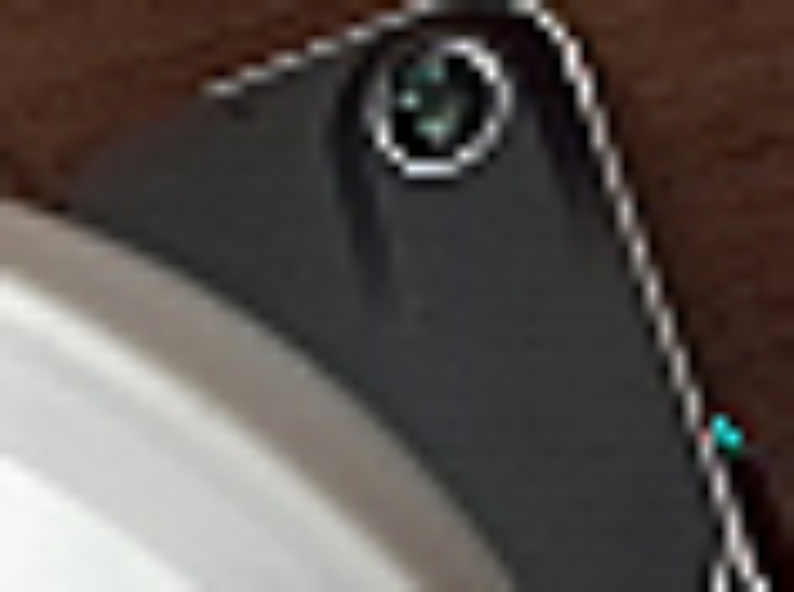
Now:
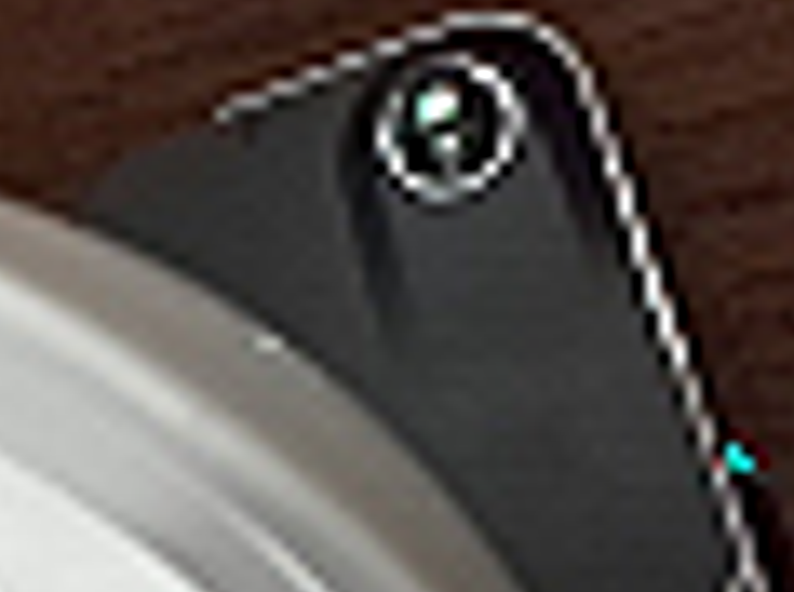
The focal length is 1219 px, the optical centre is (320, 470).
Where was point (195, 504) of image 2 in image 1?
moved
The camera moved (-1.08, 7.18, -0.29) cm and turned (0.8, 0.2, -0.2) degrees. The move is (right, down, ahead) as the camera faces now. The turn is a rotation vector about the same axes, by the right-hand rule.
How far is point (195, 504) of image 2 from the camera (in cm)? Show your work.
Match in image 1: it moved, so can't triangulate
Estimated depth ≈ 12.0 cm
